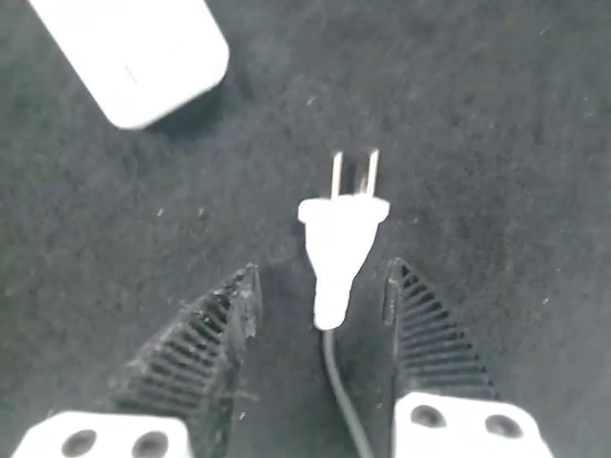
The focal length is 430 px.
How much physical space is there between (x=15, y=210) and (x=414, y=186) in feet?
0.354

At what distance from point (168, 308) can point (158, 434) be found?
0.052 metres

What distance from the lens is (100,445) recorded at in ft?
0.227

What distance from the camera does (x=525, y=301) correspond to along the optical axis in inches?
5.79

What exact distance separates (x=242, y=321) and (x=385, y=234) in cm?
5.0

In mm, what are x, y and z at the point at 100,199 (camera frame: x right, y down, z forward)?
(-52, -6, 113)

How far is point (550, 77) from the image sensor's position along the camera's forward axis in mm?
133

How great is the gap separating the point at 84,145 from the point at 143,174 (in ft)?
0.051

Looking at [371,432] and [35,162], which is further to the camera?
[371,432]

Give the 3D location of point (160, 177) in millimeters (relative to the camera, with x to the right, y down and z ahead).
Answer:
(-37, -12, 115)

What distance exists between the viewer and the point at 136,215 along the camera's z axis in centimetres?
11.5

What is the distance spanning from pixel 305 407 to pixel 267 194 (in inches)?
2.68

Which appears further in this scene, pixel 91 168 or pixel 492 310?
pixel 492 310

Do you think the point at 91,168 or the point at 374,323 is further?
the point at 374,323

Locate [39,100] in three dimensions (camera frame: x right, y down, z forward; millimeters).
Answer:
(-63, -30, 106)

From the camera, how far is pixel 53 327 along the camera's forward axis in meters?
0.116

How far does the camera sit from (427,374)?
0.285 feet

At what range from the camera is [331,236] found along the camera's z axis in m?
0.120

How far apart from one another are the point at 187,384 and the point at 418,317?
0.053 meters

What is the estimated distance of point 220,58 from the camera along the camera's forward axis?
10.7cm

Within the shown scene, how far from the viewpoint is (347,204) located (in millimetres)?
121
